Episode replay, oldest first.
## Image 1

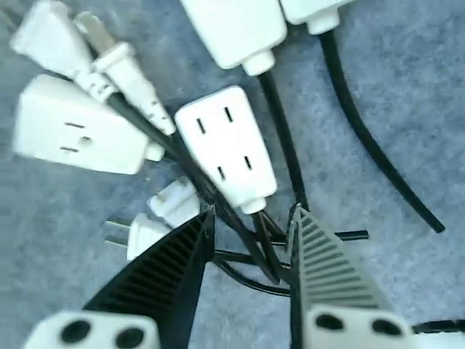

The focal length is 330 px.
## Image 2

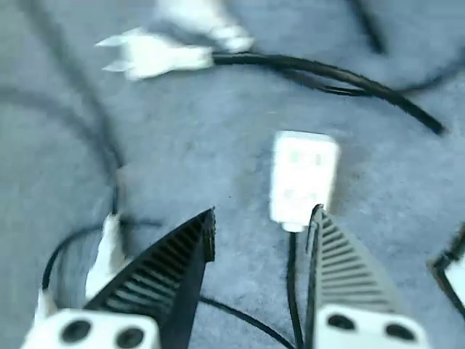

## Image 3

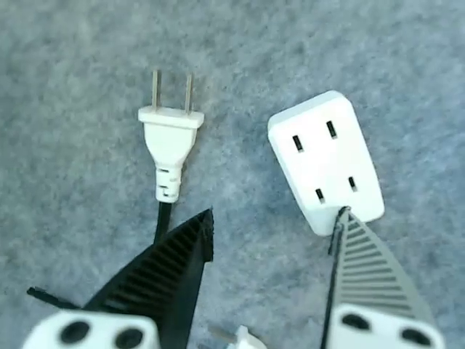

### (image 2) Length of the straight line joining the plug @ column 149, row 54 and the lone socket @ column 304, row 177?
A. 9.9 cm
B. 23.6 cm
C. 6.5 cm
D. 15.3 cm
A

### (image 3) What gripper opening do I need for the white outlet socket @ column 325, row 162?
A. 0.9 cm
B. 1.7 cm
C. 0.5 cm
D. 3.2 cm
D

